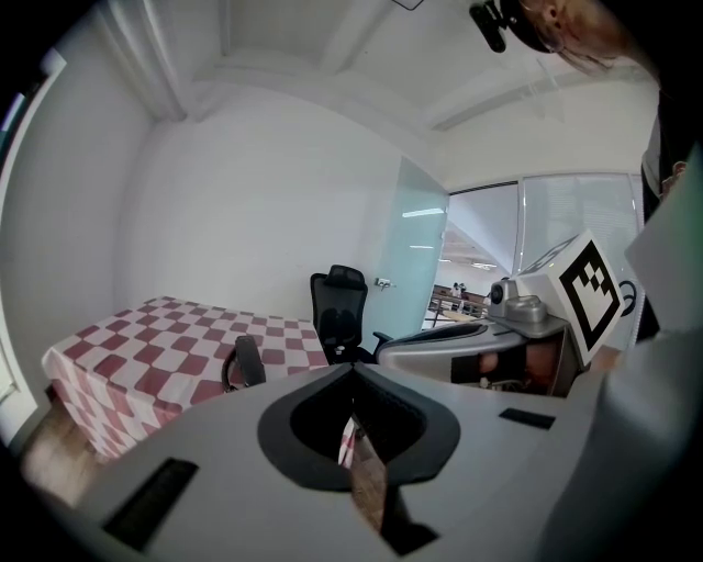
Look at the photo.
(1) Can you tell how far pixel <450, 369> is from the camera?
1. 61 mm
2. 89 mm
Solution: 2
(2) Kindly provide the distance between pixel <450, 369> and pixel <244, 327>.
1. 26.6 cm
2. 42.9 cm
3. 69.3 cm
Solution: 3
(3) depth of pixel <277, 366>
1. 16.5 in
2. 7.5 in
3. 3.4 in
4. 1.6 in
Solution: 1
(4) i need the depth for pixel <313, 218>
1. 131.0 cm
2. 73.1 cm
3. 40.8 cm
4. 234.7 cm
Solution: 1
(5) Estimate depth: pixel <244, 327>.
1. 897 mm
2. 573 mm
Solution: 2
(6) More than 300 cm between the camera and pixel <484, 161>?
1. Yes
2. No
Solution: 2
